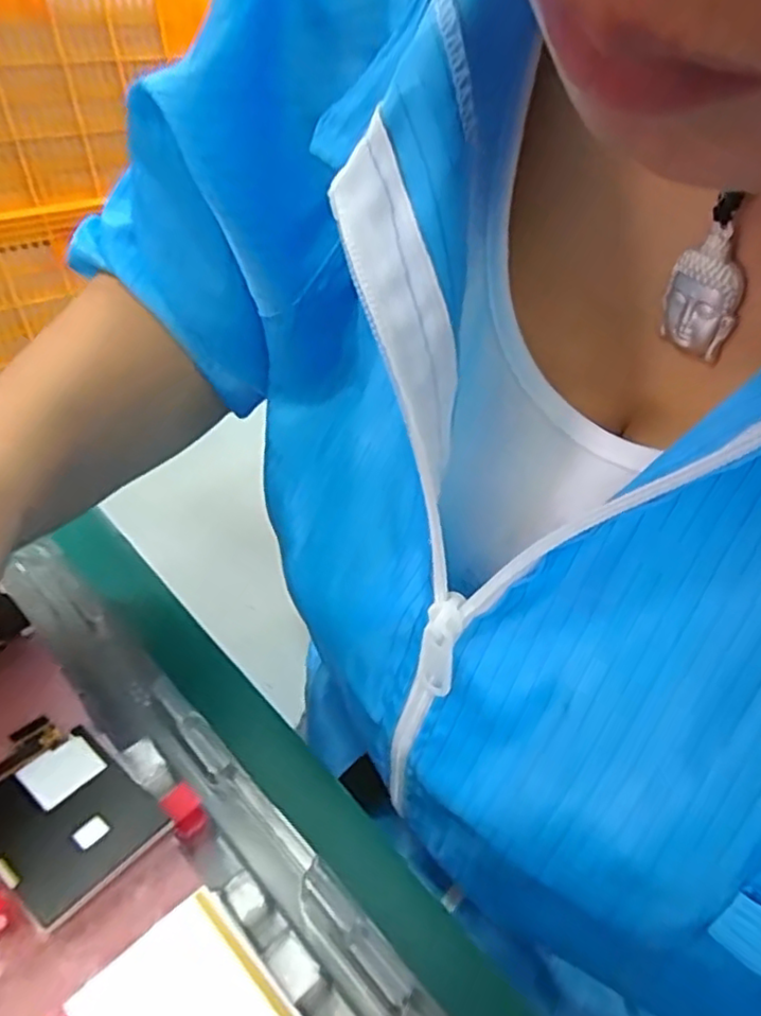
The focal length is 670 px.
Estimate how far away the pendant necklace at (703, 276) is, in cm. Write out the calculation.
Edge pixels: (737, 191), (688, 354)
Actual size ≈ 4.3 cm
Size in pixels = √((737 − 688)² + (354 − 191)²) = 170 px
Depth = focal length × actual size / size in pixels = 670 × 4.3 / 170 = 16.9 cm
